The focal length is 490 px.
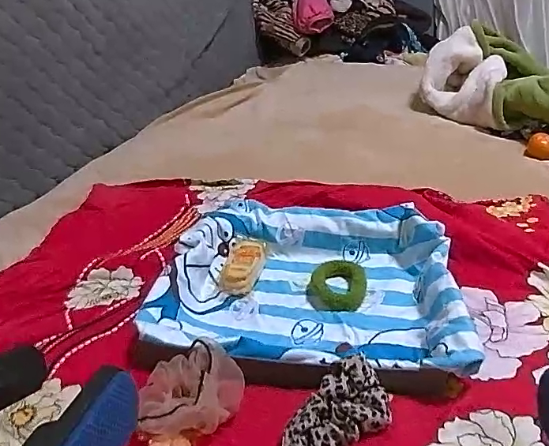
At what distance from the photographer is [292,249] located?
62.6cm

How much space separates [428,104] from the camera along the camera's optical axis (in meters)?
1.239

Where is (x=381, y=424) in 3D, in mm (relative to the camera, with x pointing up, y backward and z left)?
(-162, -359, -83)

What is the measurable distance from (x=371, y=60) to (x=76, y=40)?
49.21 inches

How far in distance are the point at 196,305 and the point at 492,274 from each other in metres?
0.358

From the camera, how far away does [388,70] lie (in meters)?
1.626

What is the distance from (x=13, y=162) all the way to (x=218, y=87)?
87.8cm

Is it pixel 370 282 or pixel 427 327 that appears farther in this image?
pixel 370 282

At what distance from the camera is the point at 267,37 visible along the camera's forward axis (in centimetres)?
191.1

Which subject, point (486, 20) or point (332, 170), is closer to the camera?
point (332, 170)

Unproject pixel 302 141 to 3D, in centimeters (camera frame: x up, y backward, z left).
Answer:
(17.2, -102.0, -5.7)

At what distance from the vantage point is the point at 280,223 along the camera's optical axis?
24.78 inches

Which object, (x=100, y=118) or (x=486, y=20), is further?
(x=486, y=20)

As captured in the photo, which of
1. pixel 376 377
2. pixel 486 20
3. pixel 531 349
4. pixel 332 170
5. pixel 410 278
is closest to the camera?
pixel 376 377

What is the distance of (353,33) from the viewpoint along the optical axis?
74.93 inches

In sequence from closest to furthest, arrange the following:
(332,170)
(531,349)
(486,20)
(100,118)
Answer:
(531,349) < (332,170) < (100,118) < (486,20)

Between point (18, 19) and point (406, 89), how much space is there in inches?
42.72

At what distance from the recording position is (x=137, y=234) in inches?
27.40

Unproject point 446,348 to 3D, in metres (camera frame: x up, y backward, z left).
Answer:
(-0.113, -0.403, -0.151)

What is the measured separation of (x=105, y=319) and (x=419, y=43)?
2.043 meters

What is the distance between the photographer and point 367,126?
108.8 centimetres

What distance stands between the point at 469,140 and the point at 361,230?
54.8 centimetres

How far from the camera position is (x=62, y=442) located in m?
0.082
